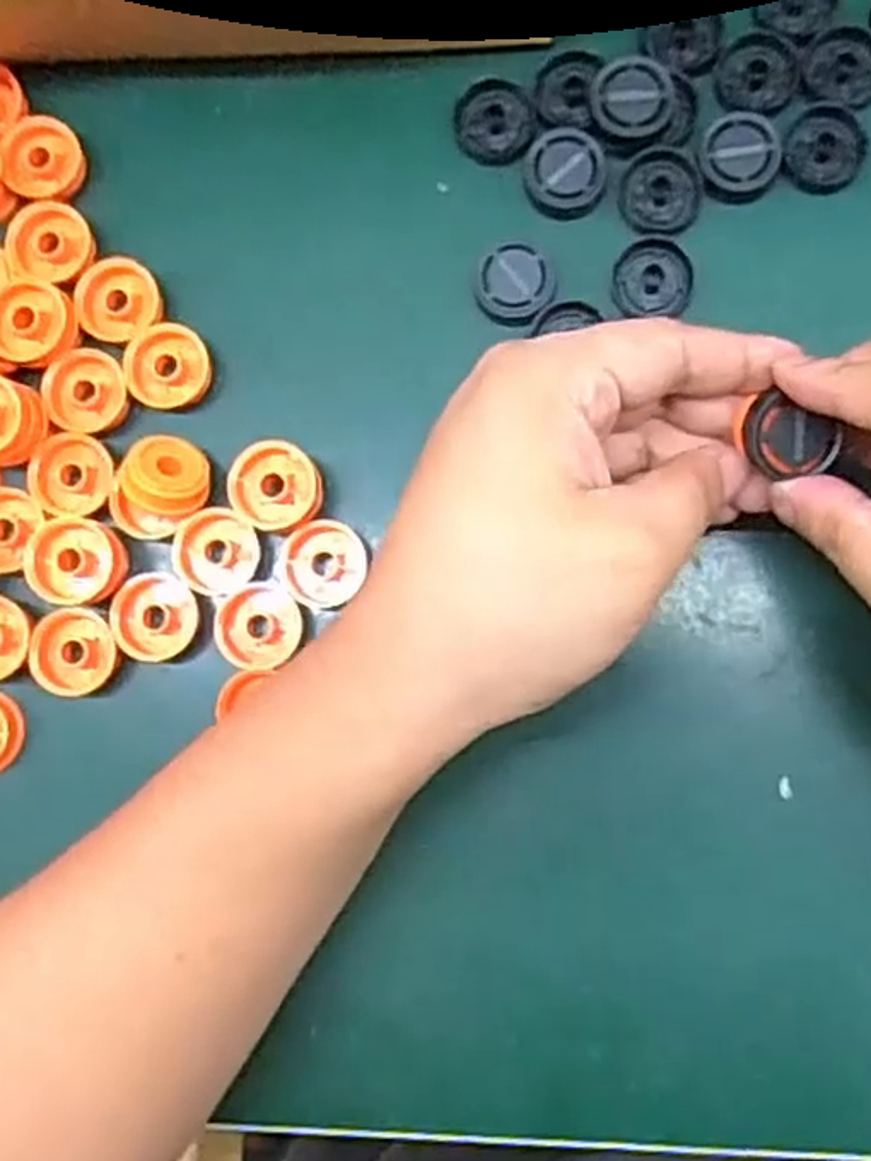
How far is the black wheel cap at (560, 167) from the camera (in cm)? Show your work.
Edge pixels: (565, 127), (565, 218)
True size: about 2.8 cm
Size in pixels = 218 - 127 = 91 px
Focal length: about 1070 px
Depth = focal length * true size / size in pixels = 1070 * 2.8 / 91 = 32.9 cm
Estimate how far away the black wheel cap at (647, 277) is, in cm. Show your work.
Edge pixels: (611, 278), (694, 278)
True size: about 2.6 cm
Size in pixels = 694 - 611 = 83 px
Depth = focal length * true size / size in pixels = 1070 * 2.6 / 83 = 33.5 cm
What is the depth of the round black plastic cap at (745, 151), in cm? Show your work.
Edge pixels: (738, 111), (738, 202)
True size: about 2.8 cm
Size in pixels = 202 - 111 = 91 px
Depth = focal length * true size / size in pixels = 1070 * 2.8 / 91 = 32.9 cm
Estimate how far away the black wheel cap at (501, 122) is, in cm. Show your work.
Edge pixels: (496, 78), (496, 166)
True size: about 2.7 cm
Size in pixels = 166 - 78 = 88 px
Depth = focal length * true size / size in pixels = 1070 * 2.7 / 88 = 32.8 cm
